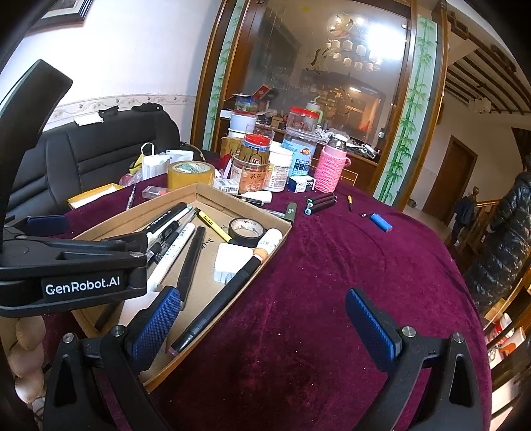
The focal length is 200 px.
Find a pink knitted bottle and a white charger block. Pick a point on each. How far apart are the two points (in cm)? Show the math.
Pink knitted bottle: pixel (329, 169), depth ~ 55.0 cm
White charger block: pixel (231, 260), depth ~ 24.0 cm
Gap in the image plane ~ 31.2 cm
Depth gap = 55.0 - 24.0 = 31.0 cm
Distance = sqrt(gap in the image plane**2 + depth gap**2) = sqrt(31.2**2 + 31.0**2) = 44.0 cm
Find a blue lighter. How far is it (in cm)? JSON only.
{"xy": [381, 221], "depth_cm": 49.3}
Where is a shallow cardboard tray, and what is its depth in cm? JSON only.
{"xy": [106, 225], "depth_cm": 22.3}
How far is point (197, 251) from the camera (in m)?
0.254
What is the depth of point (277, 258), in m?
0.302
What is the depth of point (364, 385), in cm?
14.9
